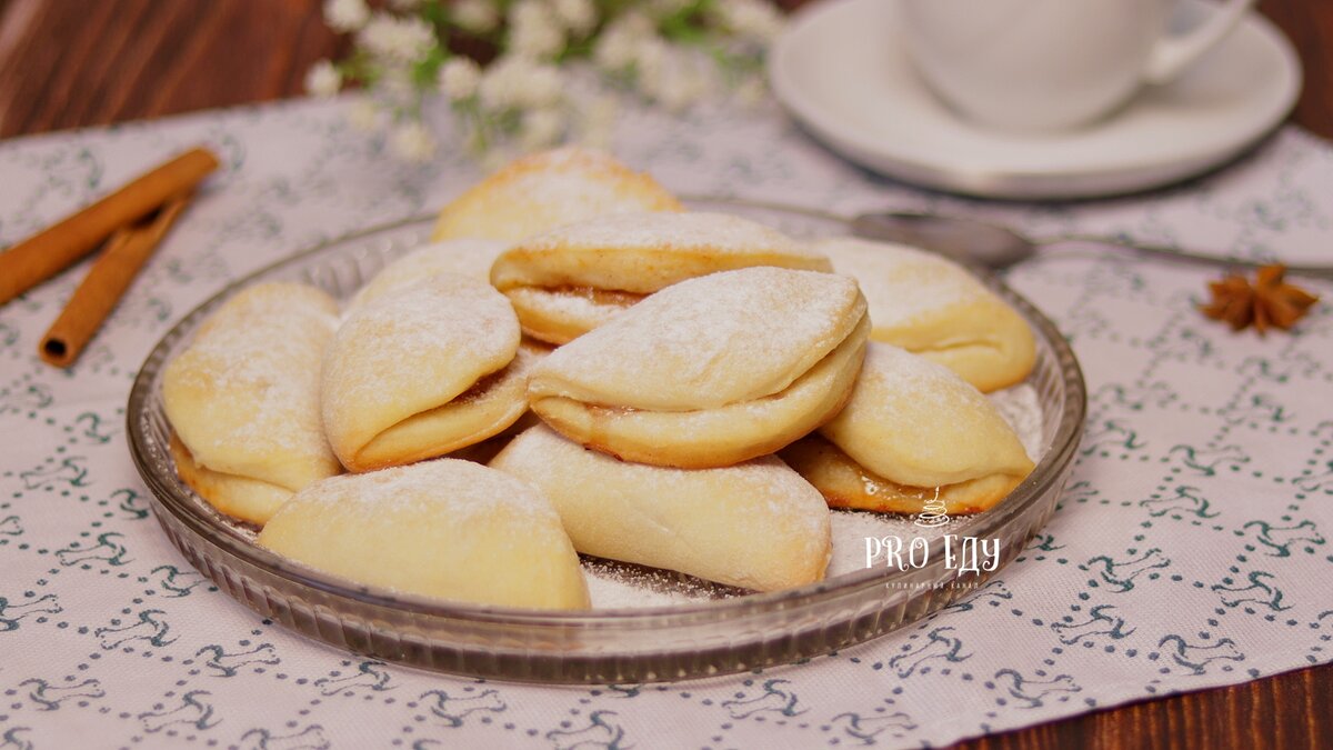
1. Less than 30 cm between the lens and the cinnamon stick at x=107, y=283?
No
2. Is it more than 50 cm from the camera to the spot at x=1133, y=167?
Yes
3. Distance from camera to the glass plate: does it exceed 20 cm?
Yes
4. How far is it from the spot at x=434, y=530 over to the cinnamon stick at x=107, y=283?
24.3 cm
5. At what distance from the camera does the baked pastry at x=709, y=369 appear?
44.8 cm
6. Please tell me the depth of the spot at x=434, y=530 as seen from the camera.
43.2 cm
